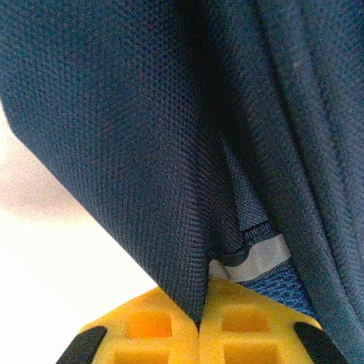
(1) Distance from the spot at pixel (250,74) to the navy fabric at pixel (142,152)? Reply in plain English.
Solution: Going straight from the navy fabric at pixel (142,152) to the spot at pixel (250,74) covers 31 mm.
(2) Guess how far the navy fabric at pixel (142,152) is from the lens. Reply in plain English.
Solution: The navy fabric at pixel (142,152) is at a depth of 67 mm.
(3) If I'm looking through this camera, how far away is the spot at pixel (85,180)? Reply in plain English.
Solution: Seen from the camera, the spot at pixel (85,180) lies at a depth of 69 mm.
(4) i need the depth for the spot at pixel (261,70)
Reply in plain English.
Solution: The spot at pixel (261,70) sits 67 mm from the camera.
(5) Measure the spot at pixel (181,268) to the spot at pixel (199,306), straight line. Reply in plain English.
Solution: Measured point to point, the spot at pixel (181,268) and the spot at pixel (199,306) are 10 mm apart.
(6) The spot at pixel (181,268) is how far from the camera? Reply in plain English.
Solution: From the viewpoint of this photo, the spot at pixel (181,268) is 74 mm away.
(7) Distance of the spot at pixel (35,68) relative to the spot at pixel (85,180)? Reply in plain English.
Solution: Measured in 3D, the distance from the spot at pixel (85,180) to the spot at pixel (35,68) is 25 mm.
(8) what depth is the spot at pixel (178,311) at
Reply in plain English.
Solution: The distance from the camera to the spot at pixel (178,311) is 71 mm.
